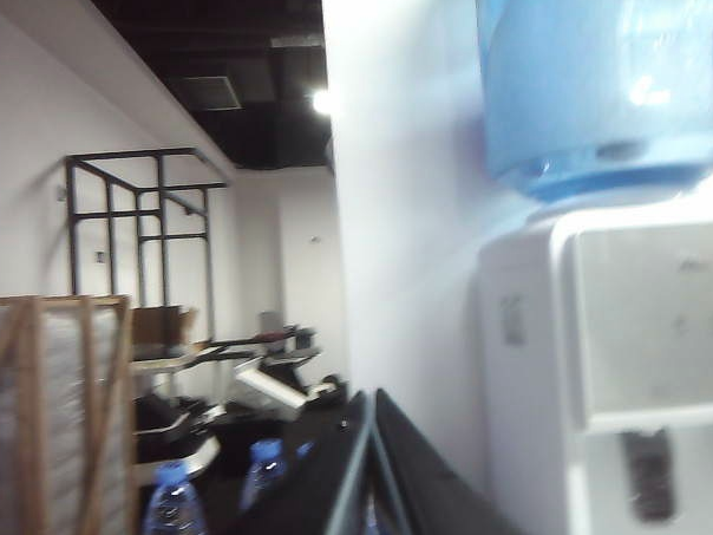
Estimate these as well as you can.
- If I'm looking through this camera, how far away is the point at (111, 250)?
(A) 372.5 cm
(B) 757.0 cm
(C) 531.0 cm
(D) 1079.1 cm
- (A)
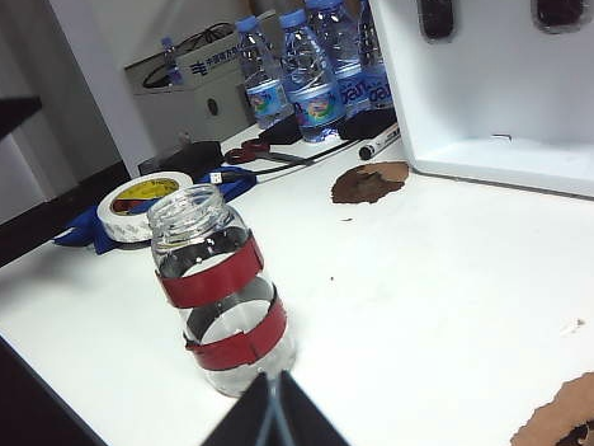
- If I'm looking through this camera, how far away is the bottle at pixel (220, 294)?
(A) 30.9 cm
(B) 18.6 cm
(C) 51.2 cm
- (A)
